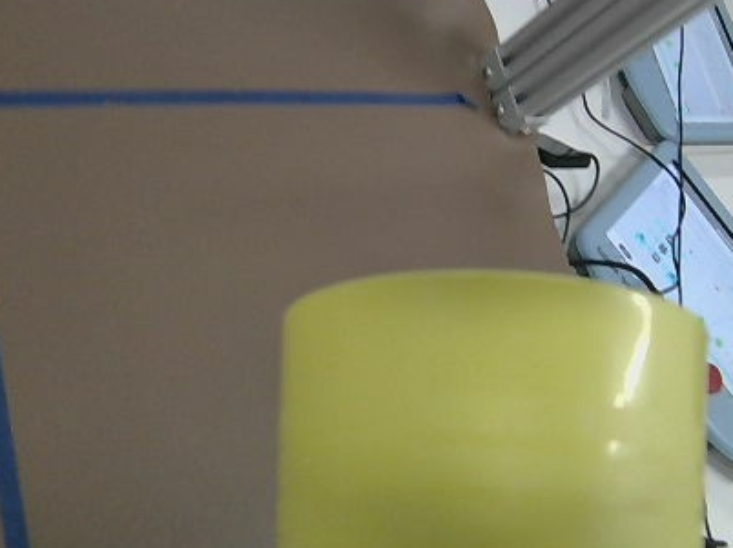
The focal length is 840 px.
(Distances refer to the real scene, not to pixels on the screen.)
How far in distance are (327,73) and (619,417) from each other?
488 mm

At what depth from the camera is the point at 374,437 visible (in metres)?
0.12

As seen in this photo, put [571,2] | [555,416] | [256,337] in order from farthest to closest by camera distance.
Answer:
[571,2] → [256,337] → [555,416]

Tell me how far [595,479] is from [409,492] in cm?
2.5

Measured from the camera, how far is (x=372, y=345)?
11.9 centimetres

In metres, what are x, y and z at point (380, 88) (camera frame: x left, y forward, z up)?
(-0.010, 0.591, 0.132)

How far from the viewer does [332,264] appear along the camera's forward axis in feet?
1.73

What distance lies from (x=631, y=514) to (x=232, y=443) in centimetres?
36.6

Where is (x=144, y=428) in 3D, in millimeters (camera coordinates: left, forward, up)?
(112, 438, -79)

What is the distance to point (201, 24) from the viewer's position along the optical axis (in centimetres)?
53.4

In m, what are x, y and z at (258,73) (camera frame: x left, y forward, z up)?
(0.070, 0.544, 0.130)

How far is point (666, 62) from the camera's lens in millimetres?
914

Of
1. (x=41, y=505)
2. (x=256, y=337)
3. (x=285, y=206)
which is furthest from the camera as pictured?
(x=285, y=206)

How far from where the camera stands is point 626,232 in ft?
2.58

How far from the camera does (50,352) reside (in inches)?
16.82

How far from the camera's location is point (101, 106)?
482mm

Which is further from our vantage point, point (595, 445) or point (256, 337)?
point (256, 337)

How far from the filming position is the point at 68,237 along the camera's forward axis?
17.69 inches

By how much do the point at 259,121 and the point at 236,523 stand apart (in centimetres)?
24.2

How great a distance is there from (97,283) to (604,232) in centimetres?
48.4

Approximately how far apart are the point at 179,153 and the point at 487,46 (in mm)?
286

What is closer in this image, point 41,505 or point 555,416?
point 555,416
